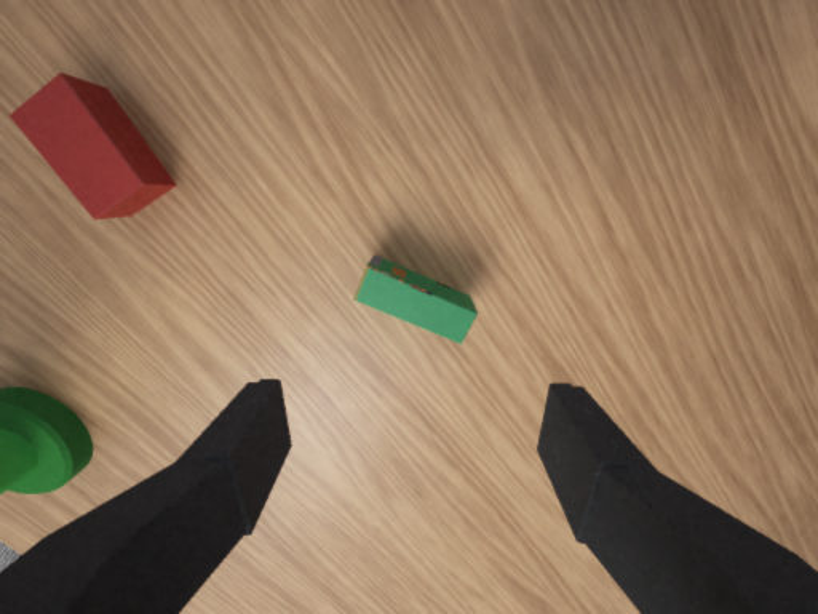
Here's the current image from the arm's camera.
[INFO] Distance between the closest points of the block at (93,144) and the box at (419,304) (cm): 13
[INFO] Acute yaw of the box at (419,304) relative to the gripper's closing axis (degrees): 23
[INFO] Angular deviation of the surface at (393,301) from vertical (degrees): 90
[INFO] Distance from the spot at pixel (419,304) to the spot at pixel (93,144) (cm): 19
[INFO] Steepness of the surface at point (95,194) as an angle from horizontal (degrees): 0
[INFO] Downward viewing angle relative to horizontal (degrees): 70
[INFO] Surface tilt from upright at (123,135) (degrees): 0
